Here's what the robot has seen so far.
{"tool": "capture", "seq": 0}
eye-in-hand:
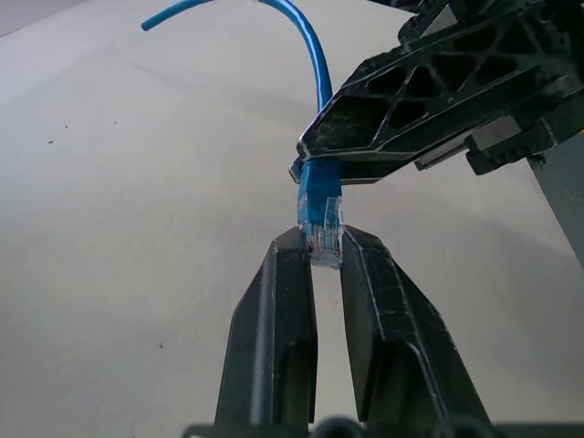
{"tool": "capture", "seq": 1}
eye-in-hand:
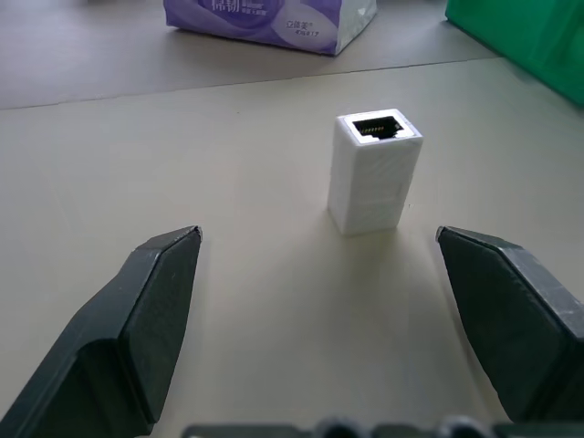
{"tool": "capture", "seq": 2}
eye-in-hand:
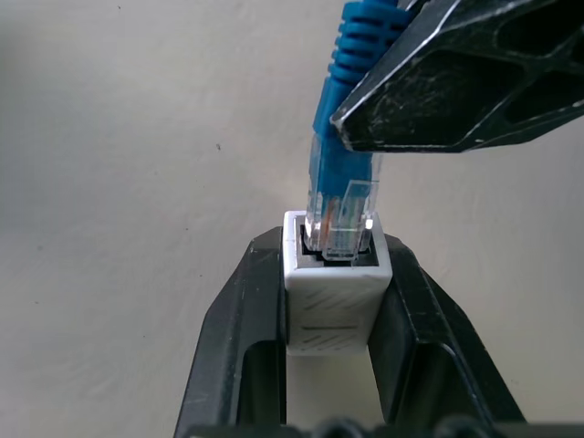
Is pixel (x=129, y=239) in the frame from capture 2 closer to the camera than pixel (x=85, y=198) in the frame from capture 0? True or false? True.
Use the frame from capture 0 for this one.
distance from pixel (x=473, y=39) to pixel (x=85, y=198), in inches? 6.9 inches.
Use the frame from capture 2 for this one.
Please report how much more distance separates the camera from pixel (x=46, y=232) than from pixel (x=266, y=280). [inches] 1.3 inches.
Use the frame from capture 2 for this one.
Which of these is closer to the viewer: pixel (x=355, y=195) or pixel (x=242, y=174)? Pixel (x=355, y=195).
